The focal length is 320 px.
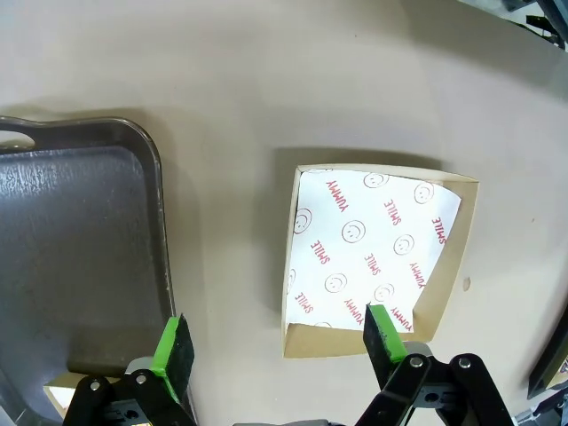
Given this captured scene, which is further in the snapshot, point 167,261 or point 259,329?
point 259,329

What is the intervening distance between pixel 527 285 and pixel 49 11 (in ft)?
1.655

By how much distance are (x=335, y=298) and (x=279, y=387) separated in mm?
112

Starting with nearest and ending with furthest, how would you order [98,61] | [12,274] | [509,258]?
[98,61] < [12,274] < [509,258]

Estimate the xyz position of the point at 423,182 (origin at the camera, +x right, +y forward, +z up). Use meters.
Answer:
(0.102, 0.218, 0.025)

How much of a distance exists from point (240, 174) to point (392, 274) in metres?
0.143

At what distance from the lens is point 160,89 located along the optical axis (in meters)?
0.179

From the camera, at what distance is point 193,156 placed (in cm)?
19.7

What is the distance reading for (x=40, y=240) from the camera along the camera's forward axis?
7.77 inches

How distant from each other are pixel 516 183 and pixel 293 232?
20.5 centimetres

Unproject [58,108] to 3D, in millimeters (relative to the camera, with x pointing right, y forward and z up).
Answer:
(-153, 172, 74)

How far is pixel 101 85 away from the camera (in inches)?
6.80

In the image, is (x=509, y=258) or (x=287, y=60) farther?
(x=509, y=258)

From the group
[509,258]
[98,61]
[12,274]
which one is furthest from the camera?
[509,258]

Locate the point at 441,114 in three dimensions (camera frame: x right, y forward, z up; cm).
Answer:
(11.4, 20.5, 7.4)

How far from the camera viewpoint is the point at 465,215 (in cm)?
21.1

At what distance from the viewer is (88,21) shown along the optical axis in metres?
0.156

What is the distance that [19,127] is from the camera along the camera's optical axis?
0.148 meters

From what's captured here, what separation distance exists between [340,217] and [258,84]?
105mm

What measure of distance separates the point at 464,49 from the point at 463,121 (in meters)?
0.056

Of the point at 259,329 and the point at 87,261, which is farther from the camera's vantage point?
the point at 259,329

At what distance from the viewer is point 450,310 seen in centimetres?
27.0

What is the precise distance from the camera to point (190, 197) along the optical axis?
0.205 meters
